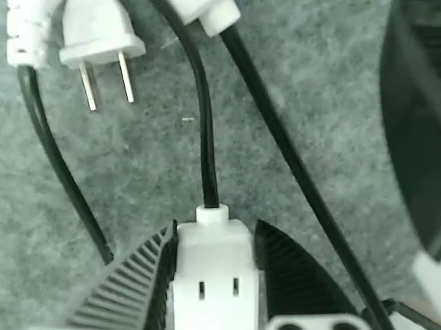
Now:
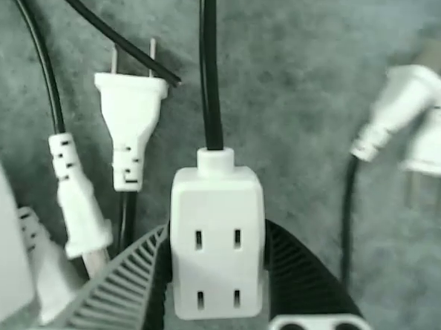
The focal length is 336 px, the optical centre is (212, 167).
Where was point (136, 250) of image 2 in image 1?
on the gripper
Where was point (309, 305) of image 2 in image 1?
on the gripper
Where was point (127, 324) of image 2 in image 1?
on the gripper
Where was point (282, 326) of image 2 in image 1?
on the gripper
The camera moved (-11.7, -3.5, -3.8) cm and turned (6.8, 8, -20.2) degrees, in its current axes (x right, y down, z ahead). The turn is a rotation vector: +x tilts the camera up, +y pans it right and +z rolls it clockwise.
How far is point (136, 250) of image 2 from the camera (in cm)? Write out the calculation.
Same point in image 1: it moves with the camera, so can't triangulate
Estimated depth: about 10.3 cm
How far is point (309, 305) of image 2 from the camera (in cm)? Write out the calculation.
Same point in image 1: it moves with the camera, so can't triangulate
Estimated depth: about 8.1 cm
